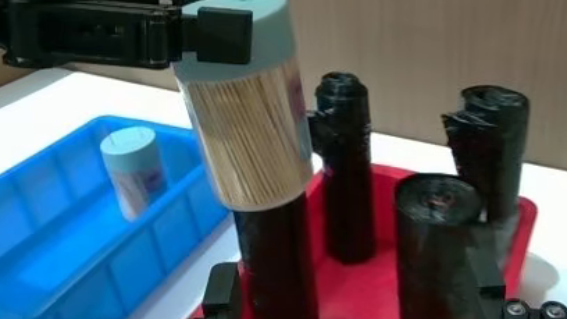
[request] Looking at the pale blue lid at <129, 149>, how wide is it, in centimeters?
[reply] Roughly 4.8 cm.
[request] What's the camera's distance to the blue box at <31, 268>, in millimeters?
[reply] It's roughly 479 mm from the lens.
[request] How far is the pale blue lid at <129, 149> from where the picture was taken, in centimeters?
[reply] Approximately 49.1 cm.
